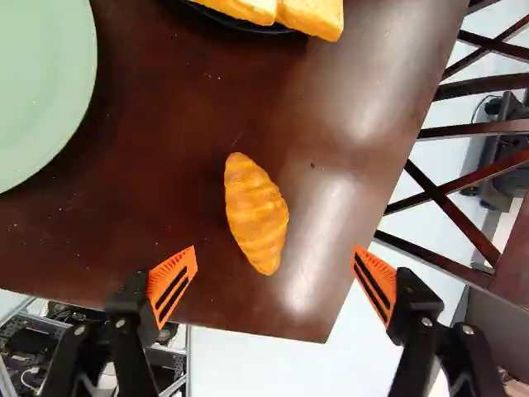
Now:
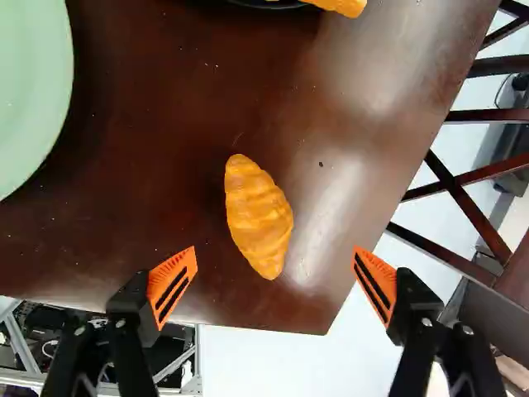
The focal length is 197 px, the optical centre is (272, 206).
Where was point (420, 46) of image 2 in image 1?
[391, 68]
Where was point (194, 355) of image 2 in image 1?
[185, 383]
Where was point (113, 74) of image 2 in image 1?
[129, 82]
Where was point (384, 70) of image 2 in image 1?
[362, 87]
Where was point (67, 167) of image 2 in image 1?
[79, 161]
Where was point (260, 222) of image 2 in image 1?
[257, 212]
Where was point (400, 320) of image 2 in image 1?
on the gripper
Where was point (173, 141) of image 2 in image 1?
[178, 141]
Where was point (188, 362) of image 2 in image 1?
[178, 393]
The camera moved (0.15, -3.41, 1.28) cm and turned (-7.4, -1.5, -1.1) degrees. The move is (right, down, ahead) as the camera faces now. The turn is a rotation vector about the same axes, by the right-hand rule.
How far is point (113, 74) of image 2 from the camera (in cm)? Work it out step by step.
Match in image 1: (129, 82)
Lens distortion: small
Corrected for the turn = (129, 82) rotated by (7.4, 1.5, 1.1) degrees = (126, 43)
Disparity in y = 43 - 74 = -31 px
Pixels from centre = 43 - 206 = -163 px
Depth = (focal length × move down - pixels from centre × move ahead) / disparity = (197 × (-3.41) - (-163) × 1.28) / (-31) = (-671.77 - (-208.64)) / (-31) = -463.13 / (-31) = 14.9 cm
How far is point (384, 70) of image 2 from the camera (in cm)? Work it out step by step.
Match in image 1: (362, 87)
Lens distortion: small
Corrected for the turn = (362, 87) rotated by (7.4, 1.5, 1.1) degrees = (380, 49)
Disparity in y = 49 - 70 = -21 px
Pixels from centre = 49 - 206 = -157 px
Depth = (focal length × move down - pixels from centre × move ahead) / disparity = (197 × (-3.41) - (-157) × 1.28) / (-21) = (-671.77 - (-200.96)) / (-21) = -470.81 / (-21) = 22.4 cm
